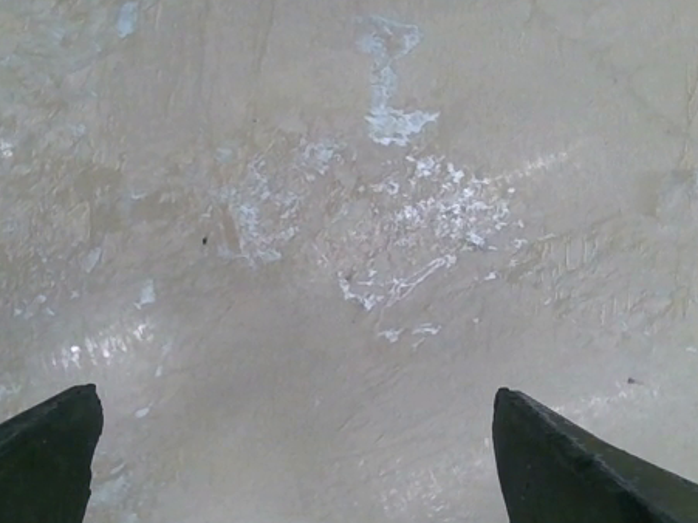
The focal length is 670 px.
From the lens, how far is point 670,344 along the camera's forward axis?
324 millimetres

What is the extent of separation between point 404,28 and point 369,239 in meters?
0.096

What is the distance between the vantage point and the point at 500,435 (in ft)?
0.459

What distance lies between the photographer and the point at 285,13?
11.68 inches

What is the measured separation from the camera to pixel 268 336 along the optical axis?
29.4 centimetres

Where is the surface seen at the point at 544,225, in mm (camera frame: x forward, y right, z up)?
(315, 91, 17)

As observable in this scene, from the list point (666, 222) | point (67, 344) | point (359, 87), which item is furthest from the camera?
point (666, 222)

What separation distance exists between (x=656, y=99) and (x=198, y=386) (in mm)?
253

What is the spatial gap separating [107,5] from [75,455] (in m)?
0.221

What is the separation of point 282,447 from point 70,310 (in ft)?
0.362

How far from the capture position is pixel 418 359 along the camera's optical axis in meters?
0.305

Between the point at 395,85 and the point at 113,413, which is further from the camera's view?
the point at 395,85

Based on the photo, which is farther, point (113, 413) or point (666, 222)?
point (666, 222)

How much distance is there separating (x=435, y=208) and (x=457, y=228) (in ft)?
0.045

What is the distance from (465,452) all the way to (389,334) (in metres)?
0.066

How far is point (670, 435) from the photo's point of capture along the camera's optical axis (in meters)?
0.324

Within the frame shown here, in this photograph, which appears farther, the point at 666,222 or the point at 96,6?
the point at 666,222

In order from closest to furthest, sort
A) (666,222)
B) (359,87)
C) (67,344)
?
(67,344) → (359,87) → (666,222)

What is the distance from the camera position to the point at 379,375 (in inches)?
11.88

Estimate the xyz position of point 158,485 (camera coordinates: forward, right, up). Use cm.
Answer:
(28.6, -8.4, -9.8)

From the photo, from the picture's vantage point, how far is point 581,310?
31.7 cm

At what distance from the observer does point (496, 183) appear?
12.25 inches

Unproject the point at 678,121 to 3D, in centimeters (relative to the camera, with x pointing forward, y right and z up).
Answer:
(32.6, 15.8, 6.7)
